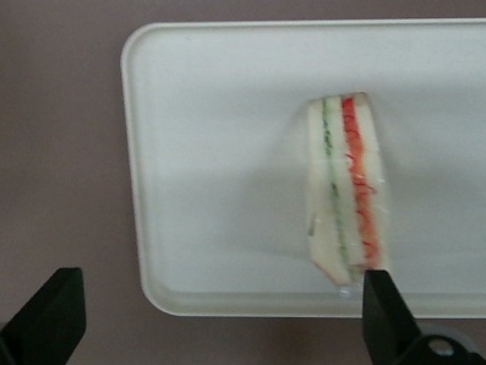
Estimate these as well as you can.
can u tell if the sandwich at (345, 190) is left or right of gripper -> Right
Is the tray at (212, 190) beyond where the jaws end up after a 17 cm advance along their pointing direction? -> Yes
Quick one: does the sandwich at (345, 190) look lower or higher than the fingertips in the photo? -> Higher
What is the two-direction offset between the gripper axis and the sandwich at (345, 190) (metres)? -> Right 0.073 m, down 0.027 m
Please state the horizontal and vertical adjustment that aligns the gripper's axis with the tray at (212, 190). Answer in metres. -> Left 0.031 m, down 0.049 m
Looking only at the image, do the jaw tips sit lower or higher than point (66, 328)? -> Higher
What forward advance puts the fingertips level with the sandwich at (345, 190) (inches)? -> Approximately 7.0 in
